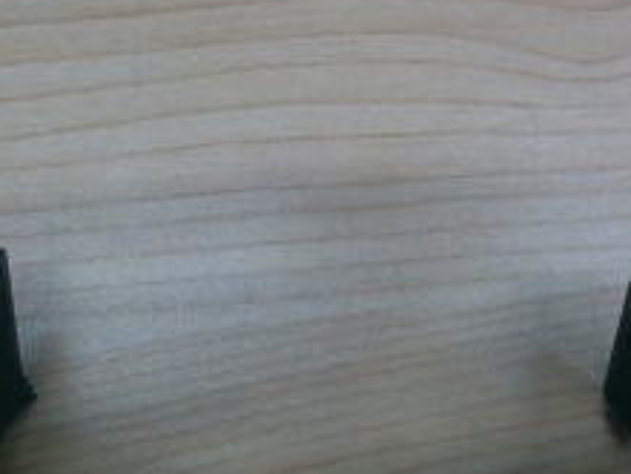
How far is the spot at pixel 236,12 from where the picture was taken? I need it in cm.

13.1 cm.

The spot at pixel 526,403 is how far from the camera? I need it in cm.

9.9 cm.

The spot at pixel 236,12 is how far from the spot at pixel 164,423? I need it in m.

0.085 m.

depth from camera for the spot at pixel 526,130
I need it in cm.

12.4 cm.

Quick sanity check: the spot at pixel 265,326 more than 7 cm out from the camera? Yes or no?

Yes.

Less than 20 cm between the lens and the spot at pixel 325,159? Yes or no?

Yes.

